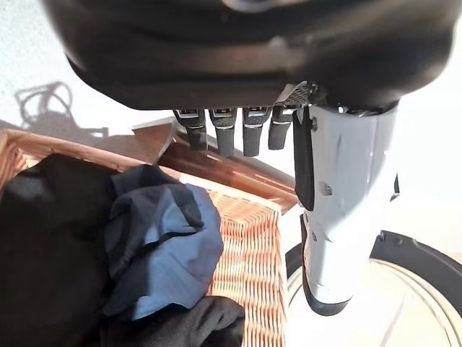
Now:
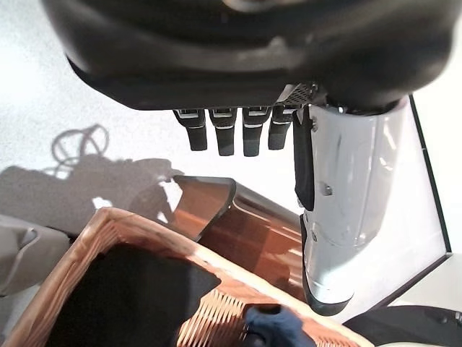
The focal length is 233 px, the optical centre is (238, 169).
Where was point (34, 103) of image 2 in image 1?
out of view
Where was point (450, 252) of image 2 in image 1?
[398, 193]
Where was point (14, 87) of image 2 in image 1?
out of view
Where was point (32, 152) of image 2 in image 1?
out of view
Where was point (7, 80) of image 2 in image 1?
out of view
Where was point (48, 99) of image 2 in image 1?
out of view
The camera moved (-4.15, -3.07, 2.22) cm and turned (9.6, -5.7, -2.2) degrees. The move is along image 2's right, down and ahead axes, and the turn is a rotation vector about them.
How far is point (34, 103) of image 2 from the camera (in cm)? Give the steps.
In image 1: out of view, so can't triangulate
Depth ≈ 48.5 cm
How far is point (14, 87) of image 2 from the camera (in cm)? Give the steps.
In image 1: out of view, so can't triangulate
Depth ≈ 47.4 cm
